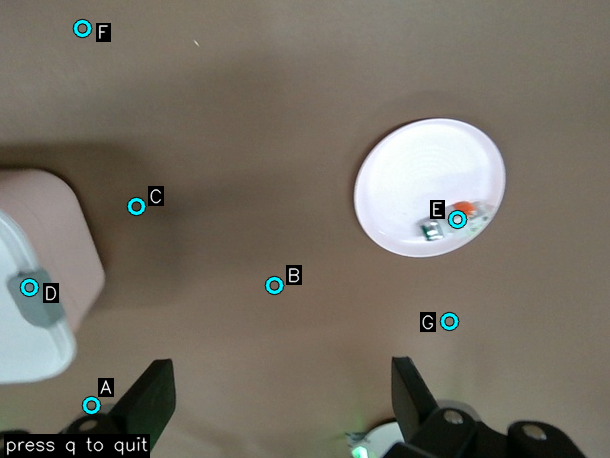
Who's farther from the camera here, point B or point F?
point B

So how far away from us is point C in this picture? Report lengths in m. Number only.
0.489

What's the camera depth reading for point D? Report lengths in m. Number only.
0.355

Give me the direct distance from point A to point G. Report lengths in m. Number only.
0.656

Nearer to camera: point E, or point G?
point E

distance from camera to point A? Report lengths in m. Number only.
0.675

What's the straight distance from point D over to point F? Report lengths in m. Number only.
0.277

